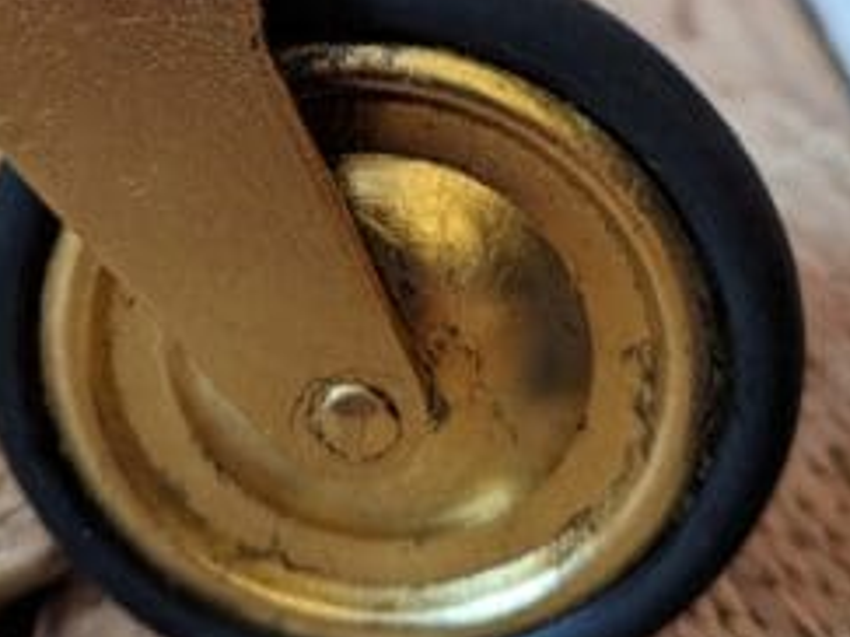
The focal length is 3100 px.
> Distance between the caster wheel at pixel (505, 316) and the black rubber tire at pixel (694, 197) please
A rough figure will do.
Approximately 2cm.
